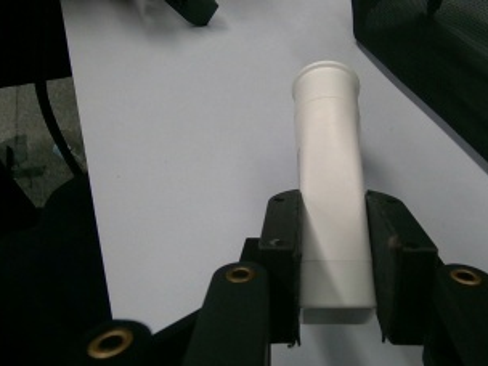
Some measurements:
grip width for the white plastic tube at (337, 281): 17 millimeters
